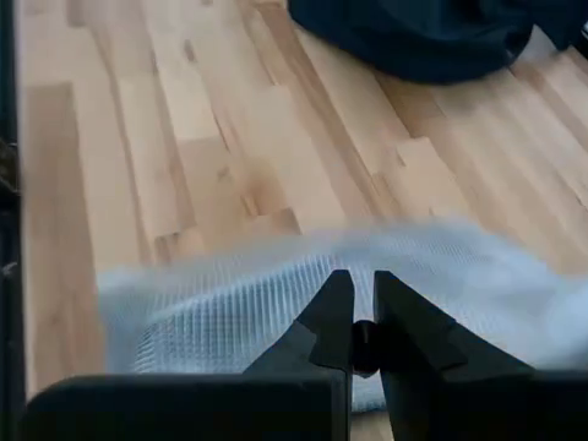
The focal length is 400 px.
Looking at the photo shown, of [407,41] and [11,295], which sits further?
[407,41]

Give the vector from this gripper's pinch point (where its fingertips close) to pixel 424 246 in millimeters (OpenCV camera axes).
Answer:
(106, 6, 265)

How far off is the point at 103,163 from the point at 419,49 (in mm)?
369

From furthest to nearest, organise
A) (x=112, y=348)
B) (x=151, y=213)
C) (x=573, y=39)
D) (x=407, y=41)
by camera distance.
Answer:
(x=573, y=39)
(x=407, y=41)
(x=151, y=213)
(x=112, y=348)

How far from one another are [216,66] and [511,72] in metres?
0.389

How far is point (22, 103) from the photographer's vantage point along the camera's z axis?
429 millimetres

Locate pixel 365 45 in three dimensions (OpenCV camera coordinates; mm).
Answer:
(88, -213, 479)

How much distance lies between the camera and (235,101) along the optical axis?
45.1cm

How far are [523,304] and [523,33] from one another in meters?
0.372

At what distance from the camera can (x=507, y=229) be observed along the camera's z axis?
38.8cm

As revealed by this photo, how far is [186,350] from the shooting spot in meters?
0.312

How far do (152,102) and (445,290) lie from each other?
1.174ft

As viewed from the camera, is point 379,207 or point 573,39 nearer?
point 379,207

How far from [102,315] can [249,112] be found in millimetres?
249

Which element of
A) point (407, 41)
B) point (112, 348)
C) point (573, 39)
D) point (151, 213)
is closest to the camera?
point (112, 348)

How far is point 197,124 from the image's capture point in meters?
0.430

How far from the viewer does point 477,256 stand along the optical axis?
0.371 meters

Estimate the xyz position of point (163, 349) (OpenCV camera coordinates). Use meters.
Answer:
(-0.099, 0.099, 0.312)

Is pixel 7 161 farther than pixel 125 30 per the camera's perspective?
No

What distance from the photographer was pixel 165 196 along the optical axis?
38.3cm

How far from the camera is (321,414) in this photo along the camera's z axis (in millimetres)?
35

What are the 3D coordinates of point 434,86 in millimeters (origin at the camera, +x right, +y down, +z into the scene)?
(178, -170, 489)

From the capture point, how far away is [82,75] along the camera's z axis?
45.5 cm

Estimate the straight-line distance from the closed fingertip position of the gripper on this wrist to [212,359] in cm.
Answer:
23.5

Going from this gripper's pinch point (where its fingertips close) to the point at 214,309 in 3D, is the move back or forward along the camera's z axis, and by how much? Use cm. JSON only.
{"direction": "forward", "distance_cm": 22.1}

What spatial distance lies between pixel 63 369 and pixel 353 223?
10.26 inches

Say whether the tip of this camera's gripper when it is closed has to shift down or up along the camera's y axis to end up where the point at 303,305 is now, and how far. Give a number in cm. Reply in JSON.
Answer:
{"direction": "down", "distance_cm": 5.2}
